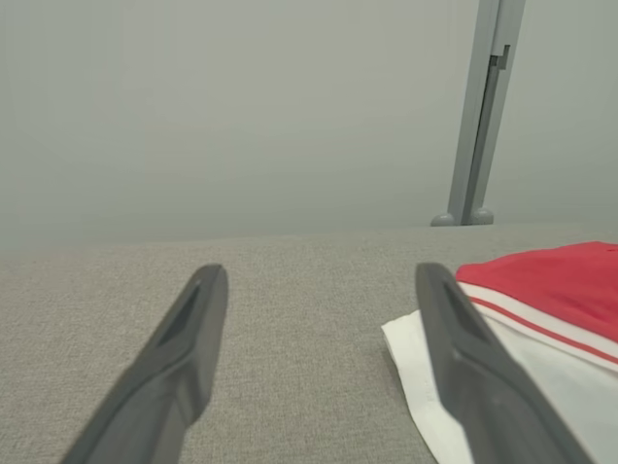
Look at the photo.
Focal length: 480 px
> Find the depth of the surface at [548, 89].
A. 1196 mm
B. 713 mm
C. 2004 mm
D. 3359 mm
B
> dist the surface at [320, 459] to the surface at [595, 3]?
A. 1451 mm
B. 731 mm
B
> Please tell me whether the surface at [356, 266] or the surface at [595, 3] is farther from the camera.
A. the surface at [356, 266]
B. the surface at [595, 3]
B
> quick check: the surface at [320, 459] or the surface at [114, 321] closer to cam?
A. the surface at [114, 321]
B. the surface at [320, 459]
B
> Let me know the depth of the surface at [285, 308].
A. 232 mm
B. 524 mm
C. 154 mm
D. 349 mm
D
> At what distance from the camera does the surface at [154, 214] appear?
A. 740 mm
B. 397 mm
A
